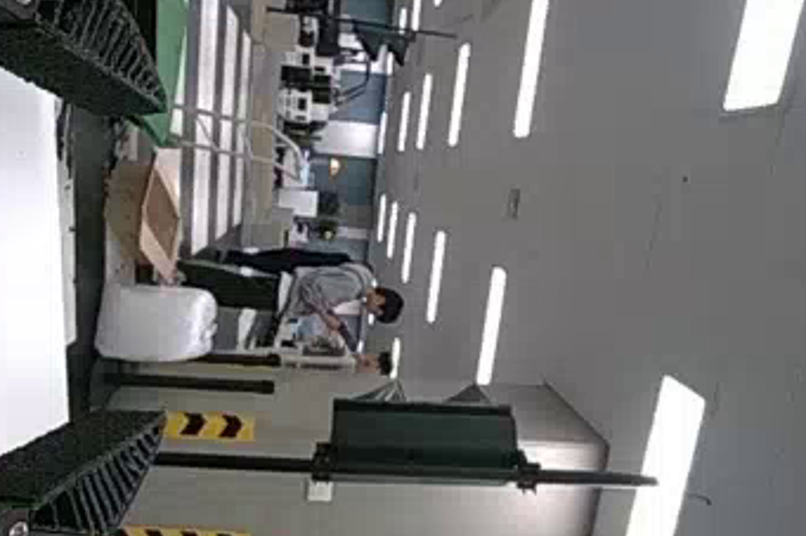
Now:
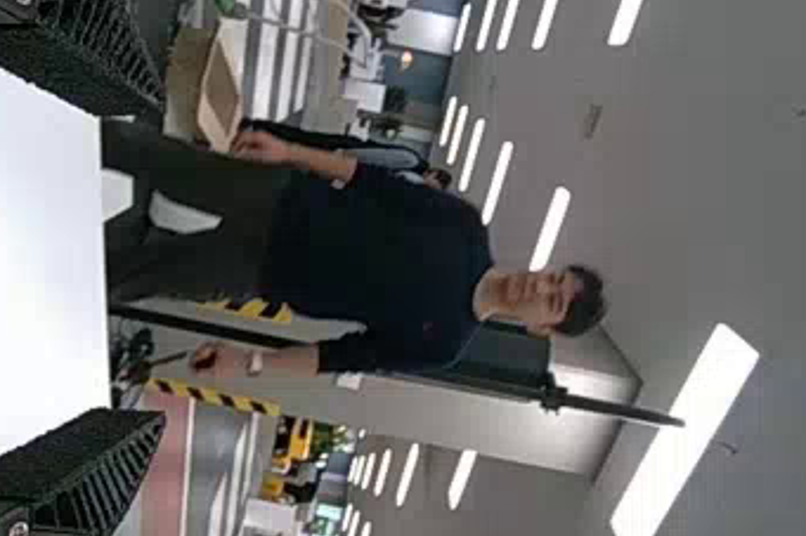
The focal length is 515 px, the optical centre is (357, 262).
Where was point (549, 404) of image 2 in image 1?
[525, 484]
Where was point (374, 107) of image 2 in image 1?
[309, 212]
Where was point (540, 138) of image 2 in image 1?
[469, 223]
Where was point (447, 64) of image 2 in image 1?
[373, 166]
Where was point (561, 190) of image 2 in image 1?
[497, 270]
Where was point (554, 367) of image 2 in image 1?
[522, 444]
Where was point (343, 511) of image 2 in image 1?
out of view
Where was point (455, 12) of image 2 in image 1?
[374, 120]
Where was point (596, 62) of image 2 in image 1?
[507, 152]
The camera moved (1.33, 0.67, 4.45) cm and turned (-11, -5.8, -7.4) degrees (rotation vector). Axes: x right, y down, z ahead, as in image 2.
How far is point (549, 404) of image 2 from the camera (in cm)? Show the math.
Match in image 1: (525, 484)
Lens distortion: small
Corrected for the turn = (525, 484) rotated by (11, 5.8, 7.4) degrees = (548, 402)
Shift in y = 402 - 404 = -2 px, too small to triangulate
Depth ≈ 188.9 cm
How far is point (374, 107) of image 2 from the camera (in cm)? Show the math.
Match in image 1: (309, 212)
Lens distortion: small
Corrected for the turn = (309, 212) rotated by (11, 5.8, 7.4) degrees = (374, 107)
Shift in x = 374 - 374 = 0 px, too small to triangulate
Depth ≈ 933.2 cm
